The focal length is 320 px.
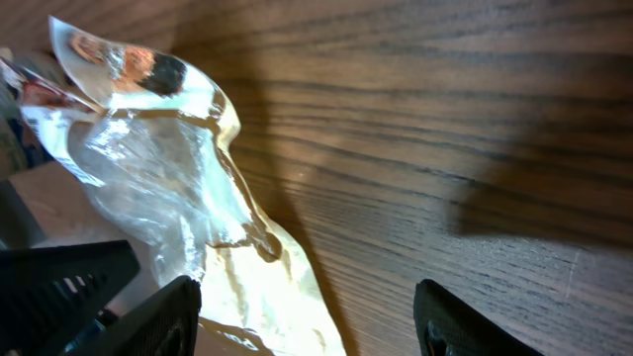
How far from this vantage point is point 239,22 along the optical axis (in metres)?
0.112

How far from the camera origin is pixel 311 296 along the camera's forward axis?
14.9 centimetres

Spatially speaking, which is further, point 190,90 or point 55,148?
point 55,148

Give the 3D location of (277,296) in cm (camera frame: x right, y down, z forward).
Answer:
(-1.8, 5.9, 15.7)

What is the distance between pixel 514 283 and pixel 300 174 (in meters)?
0.083

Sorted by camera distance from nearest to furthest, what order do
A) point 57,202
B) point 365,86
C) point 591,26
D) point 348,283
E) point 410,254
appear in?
1. point 591,26
2. point 365,86
3. point 410,254
4. point 348,283
5. point 57,202

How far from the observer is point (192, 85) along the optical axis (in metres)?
0.105

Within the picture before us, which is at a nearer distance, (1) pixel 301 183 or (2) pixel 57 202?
(1) pixel 301 183

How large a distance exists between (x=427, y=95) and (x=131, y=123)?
10.2cm

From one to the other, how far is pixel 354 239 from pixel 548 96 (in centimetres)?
8.1

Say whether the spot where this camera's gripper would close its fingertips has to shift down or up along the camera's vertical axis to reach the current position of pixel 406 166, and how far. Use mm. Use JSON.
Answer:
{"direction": "up", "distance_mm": 38}

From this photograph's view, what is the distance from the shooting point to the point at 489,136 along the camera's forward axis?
3.36 inches

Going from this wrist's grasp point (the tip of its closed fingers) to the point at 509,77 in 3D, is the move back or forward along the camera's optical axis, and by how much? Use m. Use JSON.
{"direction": "back", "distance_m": 0.018}

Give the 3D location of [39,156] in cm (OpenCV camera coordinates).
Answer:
(-16.5, -1.2, 19.1)

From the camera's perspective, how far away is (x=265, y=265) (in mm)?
153

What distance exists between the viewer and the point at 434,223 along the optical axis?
0.350 ft

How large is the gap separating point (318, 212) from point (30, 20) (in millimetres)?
218

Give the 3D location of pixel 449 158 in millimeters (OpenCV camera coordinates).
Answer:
(40, -5, 94)

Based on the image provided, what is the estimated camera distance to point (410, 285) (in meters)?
0.125

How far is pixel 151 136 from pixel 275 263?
0.250 ft

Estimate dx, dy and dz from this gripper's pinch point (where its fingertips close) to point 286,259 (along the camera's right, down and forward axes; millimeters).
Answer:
(-12, 3, 51)

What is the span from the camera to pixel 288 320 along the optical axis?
0.160 metres

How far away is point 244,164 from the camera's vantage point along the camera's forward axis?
0.147m

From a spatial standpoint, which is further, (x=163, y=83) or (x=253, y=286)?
(x=253, y=286)

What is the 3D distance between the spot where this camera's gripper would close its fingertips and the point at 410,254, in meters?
0.043

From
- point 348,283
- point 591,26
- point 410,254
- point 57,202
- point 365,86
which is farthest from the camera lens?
point 57,202

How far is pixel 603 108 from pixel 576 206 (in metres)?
0.026
